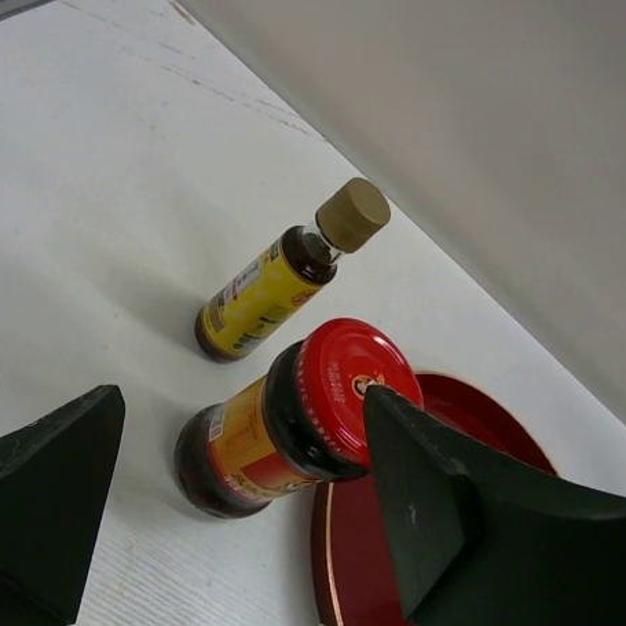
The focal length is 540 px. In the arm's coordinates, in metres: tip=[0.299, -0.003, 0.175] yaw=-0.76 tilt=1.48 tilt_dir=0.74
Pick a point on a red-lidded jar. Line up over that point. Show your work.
Red-lidded jar: pixel (288, 434)
Going straight down, the gripper lands at: (62, 522)
Offset right in the image ≈ 0.056 m
Offset up in the image ≈ 0.020 m
Image right, in the arm's axes = (cos(yaw), sin(yaw)) = (cos(-0.76), sin(-0.76)) = (0.725, -0.689)
Image up, in the arm's axes = (-sin(yaw), cos(yaw)) = (0.689, 0.725)
Move = offset right * image right + offset up * image up = 0.056 * (0.725, -0.689) + 0.020 * (0.689, 0.725) = (0.054, -0.024) m
Goal = tip + move = (0.299, -0.003) + (0.054, -0.024) = (0.353, -0.027) m
Length of the move = sqrt(0.054^2 + (-0.024)^2) = 0.059 m
Lined up to begin with (within 0.02 m)? 0.059 >= 0.02, so no
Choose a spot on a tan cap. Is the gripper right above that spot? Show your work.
Tan cap: pixel (355, 212)
Going straight down, the gripper lands at: (62, 522)
Offset right in the image ≈ 0.067 m
Offset up in the image ≈ 0.119 m
Image right, in the arm's axes = (cos(yaw), sin(yaw)) = (cos(-0.76), sin(-0.76)) = (0.725, -0.689)
Image up, in the arm's axes = (-sin(yaw), cos(yaw)) = (0.689, 0.725)
Move = offset right * image right + offset up * image up = 0.067 * (0.725, -0.689) + 0.119 * (0.689, 0.725) = (0.131, 0.040) m
Goal = tip + move = (0.299, -0.003) + (0.131, 0.040) = (0.430, 0.037) m
Length of the move = sqrt(0.131^2 + 0.040^2) = 0.137 m
Lined up (within 0.02 m)? 0.137 >= 0.02, so no
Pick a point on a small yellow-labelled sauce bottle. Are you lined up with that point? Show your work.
Small yellow-labelled sauce bottle: pixel (300, 262)
Going straight down, the gripper lands at: (62, 522)
Offset right in the image ≈ 0.067 m
Offset up in the image ≈ 0.119 m
Image right, in the arm's axes = (cos(yaw), sin(yaw)) = (cos(-0.76), sin(-0.76)) = (0.725, -0.689)
Image up, in the arm's axes = (-sin(yaw), cos(yaw)) = (0.689, 0.725)
Move = offset right * image right + offset up * image up = 0.067 * (0.725, -0.689) + 0.119 * (0.689, 0.725) = (0.131, 0.040) m
Goal = tip + move = (0.299, -0.003) + (0.131, 0.040) = (0.430, 0.037) m
Length of the move = sqrt(0.131^2 + 0.040^2) = 0.137 m
Lined up (within 0.02 m)? 0.137 >= 0.02, so no
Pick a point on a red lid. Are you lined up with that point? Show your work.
Red lid: pixel (346, 357)
Going straight down, the gripper lands at: (62, 522)
Offset right in the image ≈ 0.067 m
Offset up in the image ≈ 0.049 m
Image right, in the arm's axes = (cos(yaw), sin(yaw)) = (cos(-0.76), sin(-0.76)) = (0.725, -0.689)
Image up, in the arm's axes = (-sin(yaw), cos(yaw)) = (0.689, 0.725)
Move = offset right * image right + offset up * image up = 0.067 * (0.725, -0.689) + 0.049 * (0.689, 0.725) = (0.082, -0.011) m
Goal = tip + move = (0.299, -0.003) + (0.082, -0.011) = (0.381, -0.014) m
Length of the move = sqrt(0.082^2 + (-0.011)^2) = 0.083 m
Lined up (within 0.02 m)? 0.083 >= 0.02, so no
